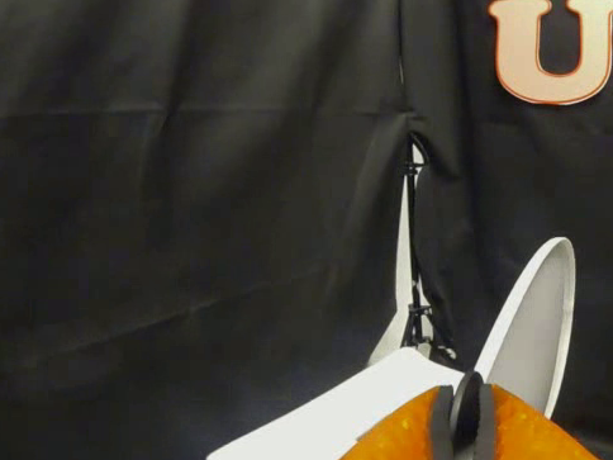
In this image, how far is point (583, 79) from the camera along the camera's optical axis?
79.5 centimetres

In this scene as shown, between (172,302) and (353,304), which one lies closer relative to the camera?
(172,302)

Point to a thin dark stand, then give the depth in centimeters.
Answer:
(418, 309), 151.5 centimeters

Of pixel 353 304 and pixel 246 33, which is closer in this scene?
pixel 246 33

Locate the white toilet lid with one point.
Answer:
[532, 316]

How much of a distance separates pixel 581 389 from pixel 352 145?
3.933 ft

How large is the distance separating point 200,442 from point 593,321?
120.5cm

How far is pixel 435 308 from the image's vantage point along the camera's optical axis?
4.952ft

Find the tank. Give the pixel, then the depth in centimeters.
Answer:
[327, 436], 41.8 centimeters

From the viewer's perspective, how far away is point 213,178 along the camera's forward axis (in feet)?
2.660

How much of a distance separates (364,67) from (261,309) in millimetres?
749

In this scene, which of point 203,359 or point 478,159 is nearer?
point 203,359

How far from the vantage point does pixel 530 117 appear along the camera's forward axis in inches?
37.95

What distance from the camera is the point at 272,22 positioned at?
775 millimetres

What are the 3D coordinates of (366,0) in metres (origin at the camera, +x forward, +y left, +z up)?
(0.927, -0.101, 0.695)

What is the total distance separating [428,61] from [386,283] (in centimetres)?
83.1

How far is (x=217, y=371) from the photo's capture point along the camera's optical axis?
0.913 meters

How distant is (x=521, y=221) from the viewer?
108.4 cm

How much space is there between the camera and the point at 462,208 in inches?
50.88

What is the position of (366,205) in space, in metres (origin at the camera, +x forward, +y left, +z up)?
(1.178, -0.174, 0.080)
